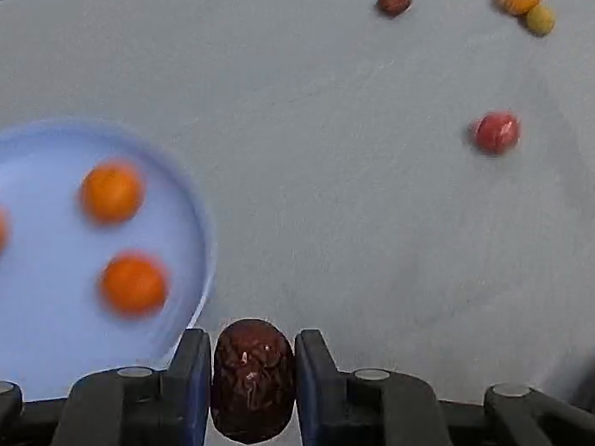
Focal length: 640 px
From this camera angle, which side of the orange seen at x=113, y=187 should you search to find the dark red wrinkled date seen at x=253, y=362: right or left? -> Right
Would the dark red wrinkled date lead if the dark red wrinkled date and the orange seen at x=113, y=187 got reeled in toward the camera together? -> Yes
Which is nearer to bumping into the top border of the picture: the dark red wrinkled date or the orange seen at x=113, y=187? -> The orange
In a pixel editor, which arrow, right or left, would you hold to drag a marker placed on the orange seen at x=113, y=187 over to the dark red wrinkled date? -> Right
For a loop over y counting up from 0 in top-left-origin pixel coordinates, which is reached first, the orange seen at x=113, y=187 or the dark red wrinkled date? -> The orange
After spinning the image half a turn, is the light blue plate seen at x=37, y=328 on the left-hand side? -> No
